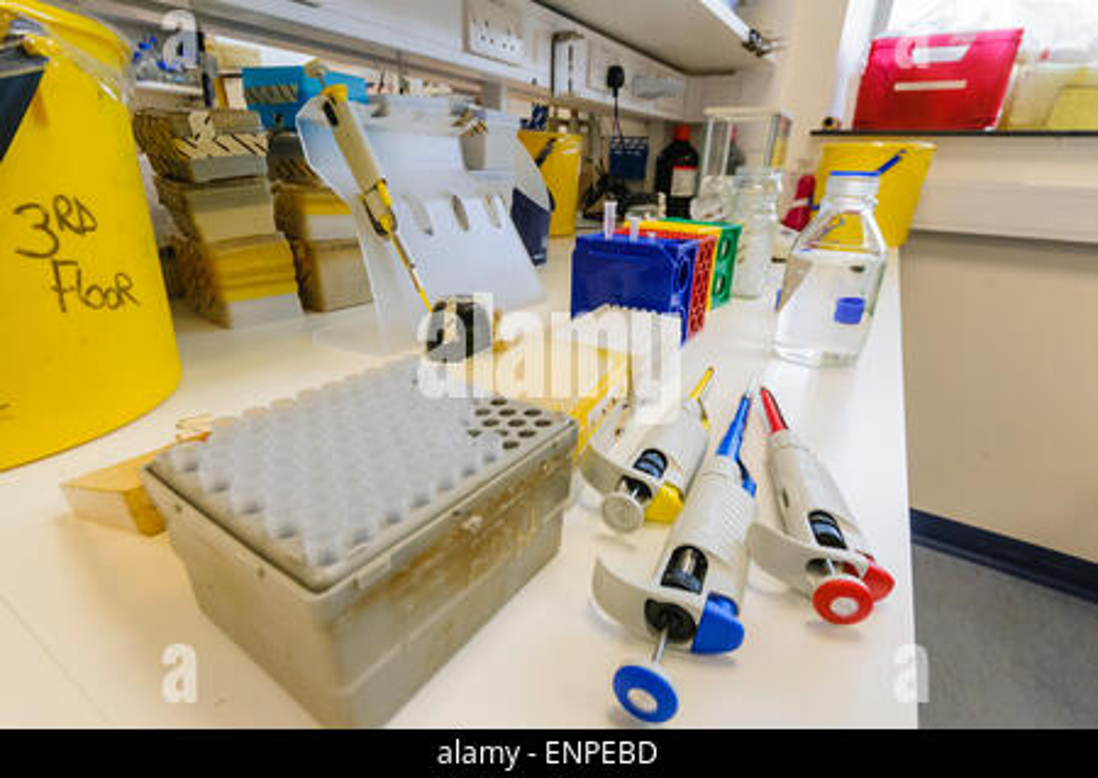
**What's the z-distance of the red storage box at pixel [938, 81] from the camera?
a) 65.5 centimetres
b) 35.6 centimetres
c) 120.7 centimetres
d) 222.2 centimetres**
c

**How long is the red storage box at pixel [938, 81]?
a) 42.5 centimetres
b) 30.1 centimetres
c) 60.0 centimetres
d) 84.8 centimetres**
b

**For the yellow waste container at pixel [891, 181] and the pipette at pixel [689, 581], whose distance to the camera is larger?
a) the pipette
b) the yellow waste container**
b

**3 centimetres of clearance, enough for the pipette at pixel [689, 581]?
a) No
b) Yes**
a

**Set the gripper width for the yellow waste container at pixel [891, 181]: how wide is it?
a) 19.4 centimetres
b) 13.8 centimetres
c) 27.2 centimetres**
a

